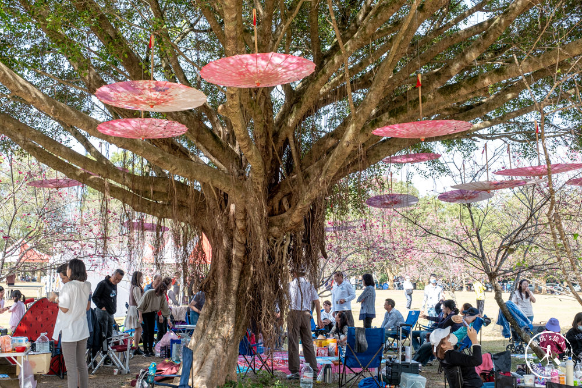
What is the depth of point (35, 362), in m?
5.449
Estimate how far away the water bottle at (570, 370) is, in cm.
476.6
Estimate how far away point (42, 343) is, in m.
5.561
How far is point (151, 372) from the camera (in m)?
5.125
